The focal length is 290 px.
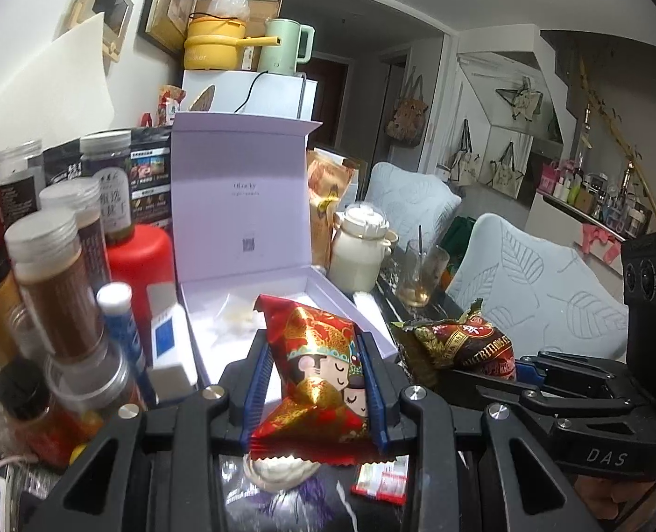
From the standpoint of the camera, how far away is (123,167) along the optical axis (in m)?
0.22

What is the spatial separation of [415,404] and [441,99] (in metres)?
2.22

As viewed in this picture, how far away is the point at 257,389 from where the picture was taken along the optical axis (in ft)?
0.26

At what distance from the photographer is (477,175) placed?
210.2 cm

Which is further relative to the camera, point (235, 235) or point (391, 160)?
point (391, 160)

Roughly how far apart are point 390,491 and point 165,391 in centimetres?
23.2

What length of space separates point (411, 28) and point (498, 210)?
1.69 meters

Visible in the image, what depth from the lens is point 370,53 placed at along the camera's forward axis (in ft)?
8.90

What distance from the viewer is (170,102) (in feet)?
2.11

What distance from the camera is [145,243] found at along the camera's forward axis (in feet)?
0.86

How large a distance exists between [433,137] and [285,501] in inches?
85.65

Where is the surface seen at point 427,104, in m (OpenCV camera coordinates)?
(0.805, -1.273, 1.914)

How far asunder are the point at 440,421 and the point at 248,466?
0.767ft

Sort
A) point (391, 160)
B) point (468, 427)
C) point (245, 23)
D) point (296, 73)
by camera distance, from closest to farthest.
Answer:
point (468, 427), point (245, 23), point (296, 73), point (391, 160)

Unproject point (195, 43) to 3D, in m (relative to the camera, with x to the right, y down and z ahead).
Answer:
(-0.445, -0.779, 0.693)

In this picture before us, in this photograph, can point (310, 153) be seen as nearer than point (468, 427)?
No

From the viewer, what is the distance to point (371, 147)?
318.5 centimetres

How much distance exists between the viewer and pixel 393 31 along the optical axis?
73.11 inches

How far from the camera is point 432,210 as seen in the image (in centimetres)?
75.0

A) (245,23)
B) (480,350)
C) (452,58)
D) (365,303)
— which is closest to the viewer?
(480,350)

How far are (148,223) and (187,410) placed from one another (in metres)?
0.35

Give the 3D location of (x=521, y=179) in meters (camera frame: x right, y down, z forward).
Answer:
(1.878, -0.822, 2.210)

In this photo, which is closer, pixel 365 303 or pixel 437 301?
pixel 365 303
